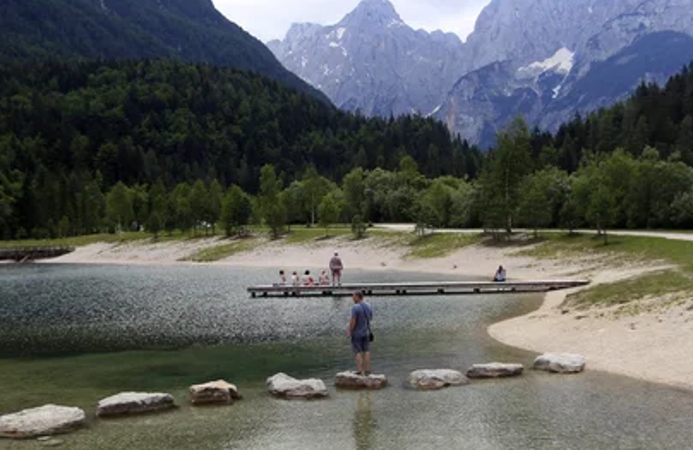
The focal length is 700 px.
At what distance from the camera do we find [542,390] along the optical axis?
23.8 m

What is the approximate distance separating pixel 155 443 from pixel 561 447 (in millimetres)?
11112

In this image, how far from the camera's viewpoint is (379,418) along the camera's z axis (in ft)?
70.2

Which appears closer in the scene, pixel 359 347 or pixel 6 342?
pixel 359 347

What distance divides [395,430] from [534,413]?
14.8 feet

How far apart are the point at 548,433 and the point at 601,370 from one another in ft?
30.3

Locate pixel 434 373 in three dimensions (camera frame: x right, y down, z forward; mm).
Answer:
(3348, 5623, 25913)

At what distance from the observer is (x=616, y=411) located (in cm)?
2056

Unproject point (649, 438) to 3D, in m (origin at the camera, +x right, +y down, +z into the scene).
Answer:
(7.99, 5.64, 17.63)

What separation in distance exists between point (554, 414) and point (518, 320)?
2043cm

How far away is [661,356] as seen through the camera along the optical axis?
2675 cm

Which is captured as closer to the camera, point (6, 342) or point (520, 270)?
point (6, 342)

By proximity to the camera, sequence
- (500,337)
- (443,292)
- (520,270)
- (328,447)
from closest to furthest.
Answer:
(328,447) < (500,337) < (443,292) < (520,270)

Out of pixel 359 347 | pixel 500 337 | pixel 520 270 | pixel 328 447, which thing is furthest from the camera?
pixel 520 270

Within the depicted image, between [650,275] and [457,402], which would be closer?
[457,402]

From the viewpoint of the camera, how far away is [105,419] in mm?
22617

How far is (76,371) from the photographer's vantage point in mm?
31542

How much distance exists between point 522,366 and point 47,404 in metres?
17.6

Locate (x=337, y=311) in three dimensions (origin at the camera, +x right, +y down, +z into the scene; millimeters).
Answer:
(-661, 6587, 52480)

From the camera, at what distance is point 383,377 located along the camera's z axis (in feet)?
87.1

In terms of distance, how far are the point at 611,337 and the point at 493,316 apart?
45.3ft

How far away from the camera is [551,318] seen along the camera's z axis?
3888 cm

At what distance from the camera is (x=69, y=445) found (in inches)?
779
